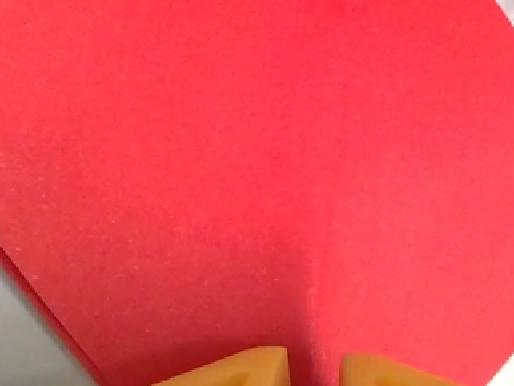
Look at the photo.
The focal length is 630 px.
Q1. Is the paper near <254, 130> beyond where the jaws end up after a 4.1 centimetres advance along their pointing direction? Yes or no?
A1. no

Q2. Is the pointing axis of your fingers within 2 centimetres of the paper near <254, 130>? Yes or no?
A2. no

